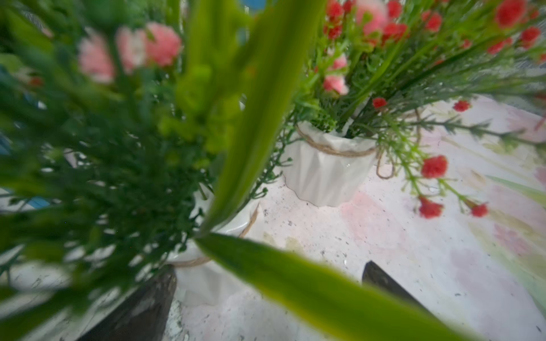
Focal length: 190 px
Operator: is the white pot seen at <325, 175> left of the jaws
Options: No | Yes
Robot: No
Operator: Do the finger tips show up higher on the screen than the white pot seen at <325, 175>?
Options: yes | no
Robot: no
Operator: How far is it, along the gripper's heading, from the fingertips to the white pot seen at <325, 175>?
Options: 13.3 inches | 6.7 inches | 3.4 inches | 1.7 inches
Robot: 3.4 inches
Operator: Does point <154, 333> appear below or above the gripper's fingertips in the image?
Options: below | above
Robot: below
